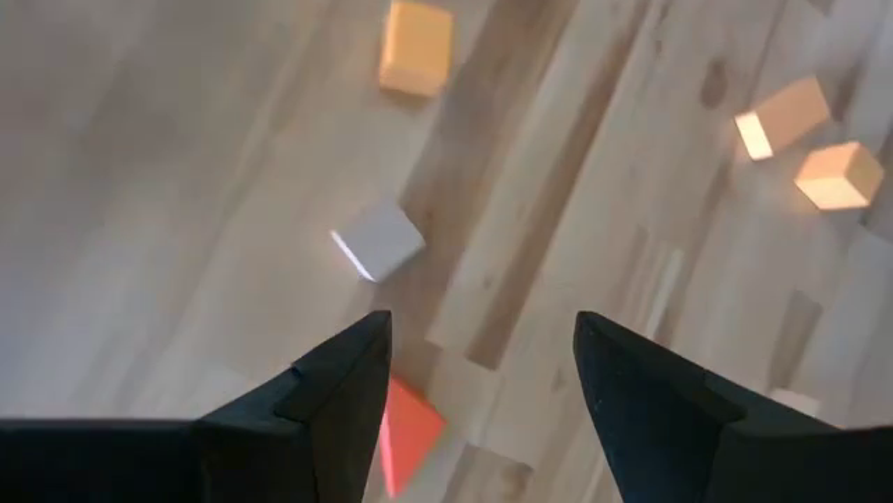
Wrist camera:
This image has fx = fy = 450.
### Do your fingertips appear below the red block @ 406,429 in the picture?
No

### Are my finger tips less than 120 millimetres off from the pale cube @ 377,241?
Yes

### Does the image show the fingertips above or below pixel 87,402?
Above

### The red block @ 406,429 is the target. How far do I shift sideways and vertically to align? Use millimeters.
left: 30, down: 86

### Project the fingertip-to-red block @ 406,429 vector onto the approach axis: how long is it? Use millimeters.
66

